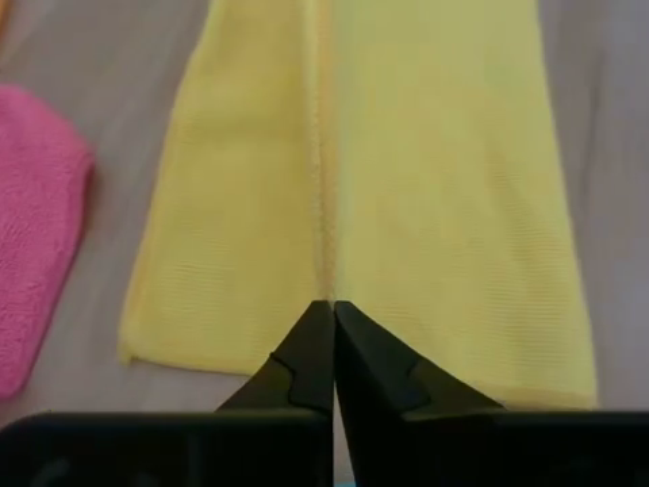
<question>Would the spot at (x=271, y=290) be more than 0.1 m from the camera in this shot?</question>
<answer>Yes.</answer>
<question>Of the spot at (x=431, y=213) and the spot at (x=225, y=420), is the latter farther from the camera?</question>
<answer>No.</answer>
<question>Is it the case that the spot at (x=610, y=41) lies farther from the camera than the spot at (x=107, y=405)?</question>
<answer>Yes.</answer>
